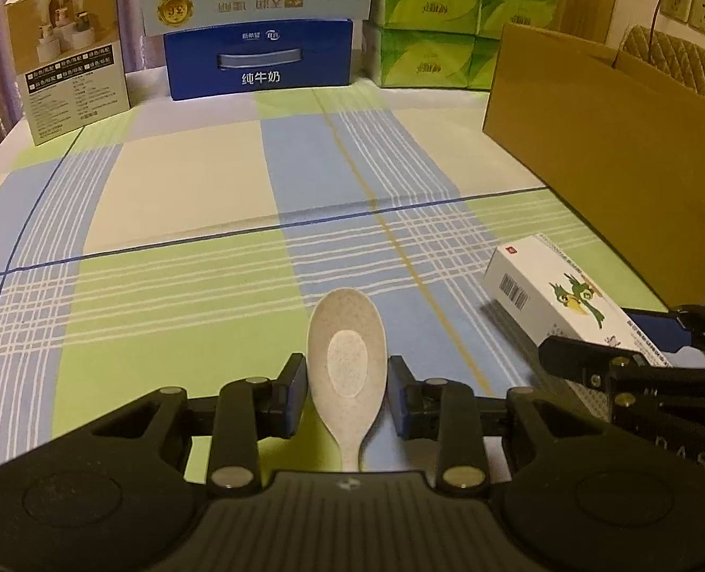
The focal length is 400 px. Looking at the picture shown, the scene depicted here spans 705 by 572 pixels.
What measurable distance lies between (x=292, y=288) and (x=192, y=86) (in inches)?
13.41

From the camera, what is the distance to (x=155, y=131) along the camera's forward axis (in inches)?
14.08

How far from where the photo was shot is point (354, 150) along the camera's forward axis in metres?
0.346

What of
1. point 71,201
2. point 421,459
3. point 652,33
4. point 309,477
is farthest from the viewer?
point 652,33

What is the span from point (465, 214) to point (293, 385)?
0.713 feet

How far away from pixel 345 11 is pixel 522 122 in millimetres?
250

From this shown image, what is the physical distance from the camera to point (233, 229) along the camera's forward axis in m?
0.261

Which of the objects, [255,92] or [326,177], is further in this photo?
[255,92]

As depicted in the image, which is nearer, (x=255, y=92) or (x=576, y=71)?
(x=576, y=71)

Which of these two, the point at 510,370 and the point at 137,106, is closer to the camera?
the point at 510,370

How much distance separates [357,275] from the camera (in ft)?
0.789

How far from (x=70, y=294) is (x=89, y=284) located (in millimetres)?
15

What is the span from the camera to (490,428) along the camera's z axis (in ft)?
0.318

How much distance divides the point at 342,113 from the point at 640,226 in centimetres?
31.7

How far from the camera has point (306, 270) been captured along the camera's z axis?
0.240 metres

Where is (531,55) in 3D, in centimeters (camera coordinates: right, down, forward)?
(16.5, -21.0, 29.2)

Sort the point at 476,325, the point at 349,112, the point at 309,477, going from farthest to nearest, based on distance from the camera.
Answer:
1. the point at 349,112
2. the point at 476,325
3. the point at 309,477

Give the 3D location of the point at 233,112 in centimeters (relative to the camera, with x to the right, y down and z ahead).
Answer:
(-13.1, -19.1, 39.2)

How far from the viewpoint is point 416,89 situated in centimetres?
47.5

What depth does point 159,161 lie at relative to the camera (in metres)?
0.317

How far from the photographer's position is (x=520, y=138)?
1.136ft

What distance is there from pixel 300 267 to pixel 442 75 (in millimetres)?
385

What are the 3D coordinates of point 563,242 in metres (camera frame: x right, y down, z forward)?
(0.165, -0.032, 0.278)
